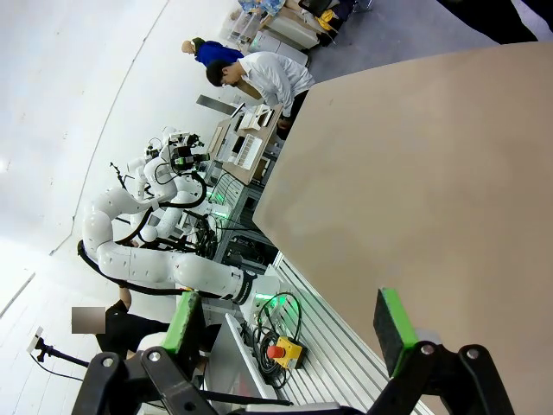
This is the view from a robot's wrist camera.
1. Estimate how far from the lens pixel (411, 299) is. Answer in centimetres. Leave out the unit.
45.3
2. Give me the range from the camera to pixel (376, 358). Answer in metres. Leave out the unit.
0.630
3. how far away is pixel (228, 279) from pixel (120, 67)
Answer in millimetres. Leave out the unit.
3494
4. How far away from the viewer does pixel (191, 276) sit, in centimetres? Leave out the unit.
96.0
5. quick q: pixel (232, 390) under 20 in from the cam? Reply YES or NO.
NO.
